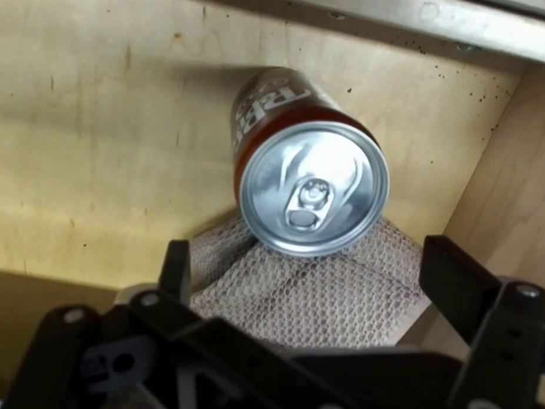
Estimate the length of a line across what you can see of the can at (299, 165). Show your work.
Actual size ~ 5.0 cm
Endpoints: (248, 224), (345, 113)
Size in the image = sqrt((345 - 248)**2 + (224 - 113)**2) = 147 px
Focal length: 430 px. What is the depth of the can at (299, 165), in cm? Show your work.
Depth = focal length * actual size / size in the image = 430 * 5.0 / 147 = 14.6 cm
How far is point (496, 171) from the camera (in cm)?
23.8
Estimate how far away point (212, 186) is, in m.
0.263
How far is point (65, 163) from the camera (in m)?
0.257
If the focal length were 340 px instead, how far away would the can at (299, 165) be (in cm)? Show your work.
Depth = focal length * actual size / size in the image = 340 * 5.0 / 147 = 11.6 cm
